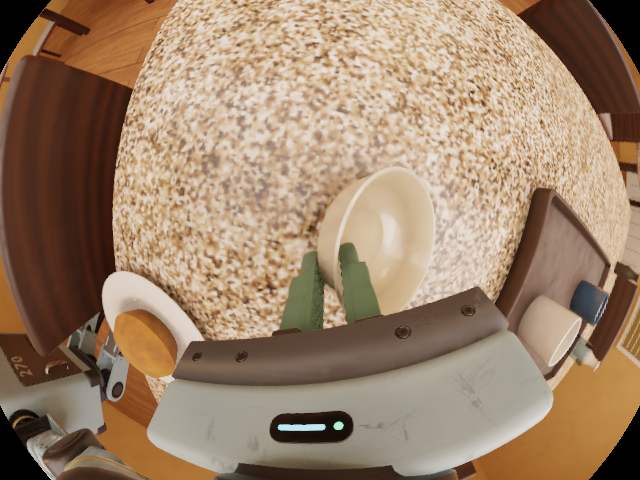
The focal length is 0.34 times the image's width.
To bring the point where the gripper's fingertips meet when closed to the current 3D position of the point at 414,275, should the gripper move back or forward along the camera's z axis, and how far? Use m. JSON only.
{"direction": "forward", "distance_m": 0.022}

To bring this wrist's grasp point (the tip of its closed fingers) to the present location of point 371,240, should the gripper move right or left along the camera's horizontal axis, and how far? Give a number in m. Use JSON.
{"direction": "right", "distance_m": 0.035}

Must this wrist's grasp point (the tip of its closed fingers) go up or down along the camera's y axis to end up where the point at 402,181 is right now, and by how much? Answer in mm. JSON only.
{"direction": "up", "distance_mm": 56}

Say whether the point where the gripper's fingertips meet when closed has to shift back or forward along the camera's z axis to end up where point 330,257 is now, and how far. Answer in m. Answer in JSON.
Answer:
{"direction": "back", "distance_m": 0.039}

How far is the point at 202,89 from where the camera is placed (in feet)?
0.517

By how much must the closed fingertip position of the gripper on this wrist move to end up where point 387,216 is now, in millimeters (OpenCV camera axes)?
(50, -34, 28)

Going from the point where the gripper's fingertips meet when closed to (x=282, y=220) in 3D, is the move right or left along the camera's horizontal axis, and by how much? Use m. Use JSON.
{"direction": "left", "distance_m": 0.042}

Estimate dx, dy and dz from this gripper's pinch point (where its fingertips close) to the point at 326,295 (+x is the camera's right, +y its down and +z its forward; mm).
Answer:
(-1, 43, 64)

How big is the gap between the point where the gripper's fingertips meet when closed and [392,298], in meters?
0.064

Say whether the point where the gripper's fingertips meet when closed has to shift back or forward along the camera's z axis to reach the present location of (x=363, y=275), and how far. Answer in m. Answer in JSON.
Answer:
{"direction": "back", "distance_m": 0.047}

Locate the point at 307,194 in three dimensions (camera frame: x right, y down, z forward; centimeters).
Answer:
(-1.1, -4.0, 18.9)

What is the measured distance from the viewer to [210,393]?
0.047 m

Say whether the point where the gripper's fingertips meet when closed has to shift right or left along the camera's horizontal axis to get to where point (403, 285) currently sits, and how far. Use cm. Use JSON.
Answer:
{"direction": "right", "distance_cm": 6.3}

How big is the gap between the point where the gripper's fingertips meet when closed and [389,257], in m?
0.065

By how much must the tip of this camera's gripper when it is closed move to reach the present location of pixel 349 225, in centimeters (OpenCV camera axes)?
(1.4, -2.4, 1.0)

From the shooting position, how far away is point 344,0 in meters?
0.131

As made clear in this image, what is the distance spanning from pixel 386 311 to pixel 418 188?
0.097 metres

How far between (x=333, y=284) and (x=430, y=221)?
0.106 m

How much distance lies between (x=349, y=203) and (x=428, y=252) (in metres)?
0.104

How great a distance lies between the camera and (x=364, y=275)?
0.345 ft
